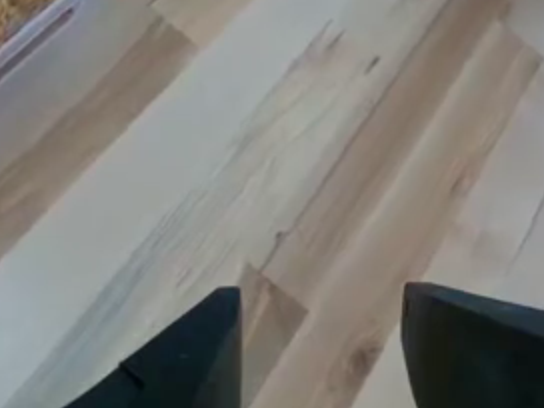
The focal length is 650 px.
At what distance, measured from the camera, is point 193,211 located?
13.01 inches

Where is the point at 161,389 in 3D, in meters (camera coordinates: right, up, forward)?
(-0.012, -0.020, 0.069)

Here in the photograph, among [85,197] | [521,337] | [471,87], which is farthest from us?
[471,87]

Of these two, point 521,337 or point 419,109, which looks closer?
point 521,337

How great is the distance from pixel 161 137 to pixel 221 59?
0.207 ft

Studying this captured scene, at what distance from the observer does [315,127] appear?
0.374 metres

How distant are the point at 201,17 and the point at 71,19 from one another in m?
0.103

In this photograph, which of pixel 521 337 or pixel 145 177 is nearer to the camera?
pixel 521 337

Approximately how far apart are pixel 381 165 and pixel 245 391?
0.505 feet

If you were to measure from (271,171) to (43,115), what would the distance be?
4.77 inches

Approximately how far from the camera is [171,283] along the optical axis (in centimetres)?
31.4

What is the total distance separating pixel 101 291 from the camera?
300 millimetres

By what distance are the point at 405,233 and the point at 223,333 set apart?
0.974ft

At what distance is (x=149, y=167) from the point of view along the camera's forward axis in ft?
1.084

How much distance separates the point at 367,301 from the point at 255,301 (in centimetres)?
6.3

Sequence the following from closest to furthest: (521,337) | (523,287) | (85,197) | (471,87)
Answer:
(521,337)
(85,197)
(523,287)
(471,87)

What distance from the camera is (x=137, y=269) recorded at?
310 millimetres

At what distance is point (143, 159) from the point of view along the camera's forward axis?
330mm

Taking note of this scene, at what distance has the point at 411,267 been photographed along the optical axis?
36.4 cm

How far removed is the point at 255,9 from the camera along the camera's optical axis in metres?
0.389

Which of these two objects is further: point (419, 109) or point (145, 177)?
point (419, 109)

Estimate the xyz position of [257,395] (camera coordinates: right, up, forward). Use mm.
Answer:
(-7, -91, 309)

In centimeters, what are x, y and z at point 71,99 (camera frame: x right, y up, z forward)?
(-10.2, 5.3, 32.8)
